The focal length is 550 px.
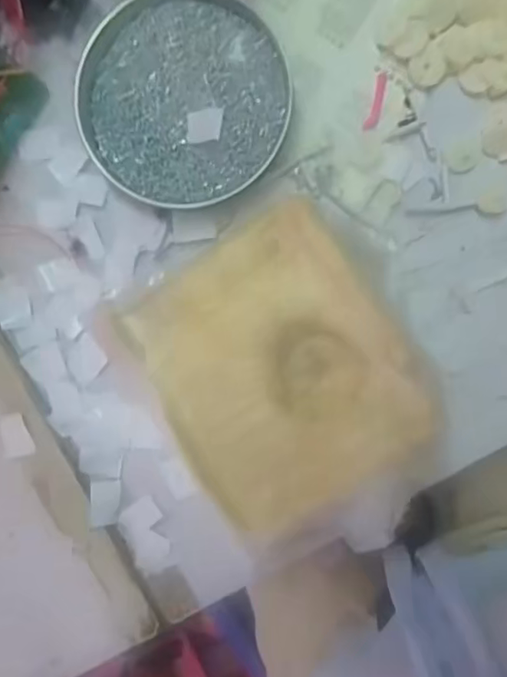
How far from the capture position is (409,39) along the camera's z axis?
0.351m

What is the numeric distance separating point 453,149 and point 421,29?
0.075m

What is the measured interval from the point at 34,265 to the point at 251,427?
0.187 meters

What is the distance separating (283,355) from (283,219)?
8.4 centimetres

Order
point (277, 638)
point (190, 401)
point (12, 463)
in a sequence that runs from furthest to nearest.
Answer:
point (277, 638), point (12, 463), point (190, 401)

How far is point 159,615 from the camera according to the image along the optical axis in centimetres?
37.2

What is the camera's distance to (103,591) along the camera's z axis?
375mm

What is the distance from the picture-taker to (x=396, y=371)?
0.328 metres

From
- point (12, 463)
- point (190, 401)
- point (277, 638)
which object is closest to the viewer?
point (190, 401)

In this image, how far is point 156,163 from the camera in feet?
1.233

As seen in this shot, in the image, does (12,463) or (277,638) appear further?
(277,638)

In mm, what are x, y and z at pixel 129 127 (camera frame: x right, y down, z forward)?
(-82, -139, 377)

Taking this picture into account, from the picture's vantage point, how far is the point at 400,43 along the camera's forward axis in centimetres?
35.3

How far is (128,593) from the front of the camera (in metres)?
0.370

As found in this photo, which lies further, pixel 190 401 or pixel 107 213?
pixel 107 213

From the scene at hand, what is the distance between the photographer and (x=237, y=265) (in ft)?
1.136

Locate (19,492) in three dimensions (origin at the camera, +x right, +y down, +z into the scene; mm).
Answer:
(-161, 107, 381)

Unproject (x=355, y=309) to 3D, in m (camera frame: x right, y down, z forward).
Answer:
(0.063, -0.017, 0.334)

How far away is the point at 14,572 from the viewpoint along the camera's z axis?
39.0 cm

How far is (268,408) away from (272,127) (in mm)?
178

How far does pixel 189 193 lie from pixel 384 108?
0.139m

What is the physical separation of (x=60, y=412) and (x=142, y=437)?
0.193 feet

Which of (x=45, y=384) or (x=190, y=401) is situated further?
(x=45, y=384)
